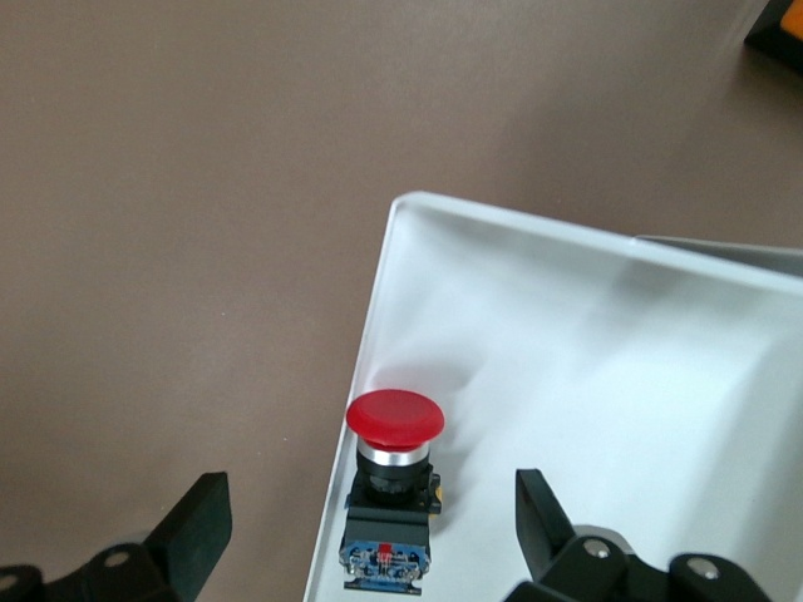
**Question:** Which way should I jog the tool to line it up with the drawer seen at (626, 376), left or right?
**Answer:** Right.

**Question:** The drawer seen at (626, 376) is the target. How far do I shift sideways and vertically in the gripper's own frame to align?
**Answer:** Right 10.6 centimetres, then up 2.3 centimetres.

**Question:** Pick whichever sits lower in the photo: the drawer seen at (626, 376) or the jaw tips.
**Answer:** The jaw tips.

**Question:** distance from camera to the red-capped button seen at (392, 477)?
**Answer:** 18.8 centimetres.

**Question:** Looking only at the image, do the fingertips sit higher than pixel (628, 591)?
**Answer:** Yes.

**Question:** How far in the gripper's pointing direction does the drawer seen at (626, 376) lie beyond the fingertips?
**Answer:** 4.4 centimetres.

